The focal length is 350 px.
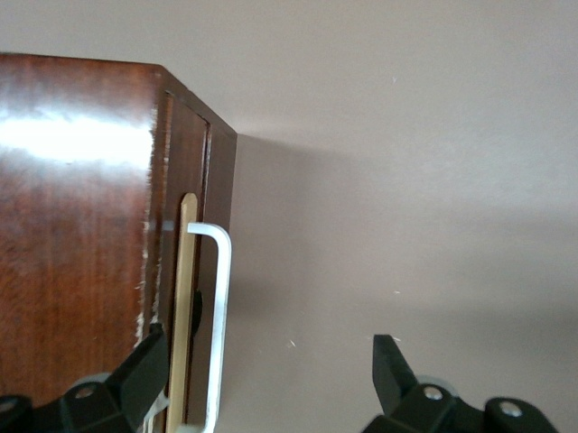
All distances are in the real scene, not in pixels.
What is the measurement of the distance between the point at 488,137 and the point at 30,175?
0.418m

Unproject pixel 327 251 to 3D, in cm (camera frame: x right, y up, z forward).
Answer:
(4.1, -3.5, 40.2)

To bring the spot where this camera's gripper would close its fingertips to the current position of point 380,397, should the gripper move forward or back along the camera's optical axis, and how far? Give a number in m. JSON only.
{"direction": "back", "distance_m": 0.027}

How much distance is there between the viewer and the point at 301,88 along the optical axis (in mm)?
392

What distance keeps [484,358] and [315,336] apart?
0.644 feet

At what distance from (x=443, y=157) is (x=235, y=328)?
1.018ft

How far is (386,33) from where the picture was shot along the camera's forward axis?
38.4 centimetres

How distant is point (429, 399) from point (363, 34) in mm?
386

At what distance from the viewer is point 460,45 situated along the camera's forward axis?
0.382 m

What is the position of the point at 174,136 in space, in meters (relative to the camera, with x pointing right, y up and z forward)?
(-0.071, 0.051, 0.212)

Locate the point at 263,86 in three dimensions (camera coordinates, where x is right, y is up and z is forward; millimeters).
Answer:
(-32, 152, 394)

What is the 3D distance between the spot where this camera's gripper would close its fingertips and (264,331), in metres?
0.258

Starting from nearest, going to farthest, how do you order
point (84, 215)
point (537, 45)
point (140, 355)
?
point (140, 355), point (84, 215), point (537, 45)

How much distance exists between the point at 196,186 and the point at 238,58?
0.679ft

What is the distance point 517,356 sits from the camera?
39.9 centimetres

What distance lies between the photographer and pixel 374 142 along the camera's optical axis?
392 millimetres

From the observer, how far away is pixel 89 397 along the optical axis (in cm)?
10.1

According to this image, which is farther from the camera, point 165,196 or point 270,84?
point 270,84

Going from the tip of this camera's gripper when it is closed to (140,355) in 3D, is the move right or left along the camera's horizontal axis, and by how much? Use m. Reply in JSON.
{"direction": "left", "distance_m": 0.045}

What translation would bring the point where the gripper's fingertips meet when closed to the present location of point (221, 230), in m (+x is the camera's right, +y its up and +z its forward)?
(-0.039, 0.055, 0.082)

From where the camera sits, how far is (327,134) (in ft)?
1.293

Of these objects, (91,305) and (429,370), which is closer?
(91,305)

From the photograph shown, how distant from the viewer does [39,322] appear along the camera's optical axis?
20.2 cm

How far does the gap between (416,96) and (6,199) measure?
1.238 ft

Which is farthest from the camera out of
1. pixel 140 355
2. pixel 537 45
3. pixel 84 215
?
pixel 537 45

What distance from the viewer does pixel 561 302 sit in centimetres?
39.3

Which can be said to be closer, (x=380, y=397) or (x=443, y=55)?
(x=380, y=397)
